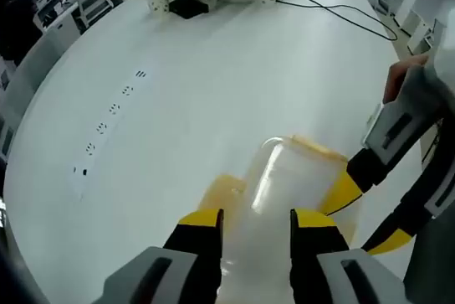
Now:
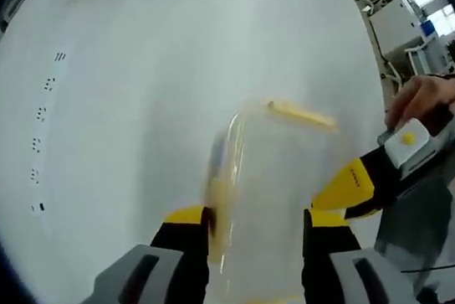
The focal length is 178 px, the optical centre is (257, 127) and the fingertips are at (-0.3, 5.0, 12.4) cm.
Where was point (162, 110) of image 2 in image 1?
[212, 132]
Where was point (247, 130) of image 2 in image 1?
[268, 153]
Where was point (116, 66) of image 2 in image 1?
[184, 91]
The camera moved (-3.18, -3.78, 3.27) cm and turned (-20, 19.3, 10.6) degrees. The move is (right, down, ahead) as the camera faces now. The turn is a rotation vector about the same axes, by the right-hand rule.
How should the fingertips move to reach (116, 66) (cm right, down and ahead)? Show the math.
In image 1: (184, 91)
Lens distortion: too large to triangulate
Estimated depth ≈ 15.1 cm
Right of the camera ≈ -16.7 cm
Down from the camera ≈ -7.2 cm
From the fingertips = (right, down, depth) - fingertips = (-16.7, -7.2, 15.1) - (-0.3, 5.0, 12.4) = (-16.4, -12.2, 2.7) cm
Between the fingers? no
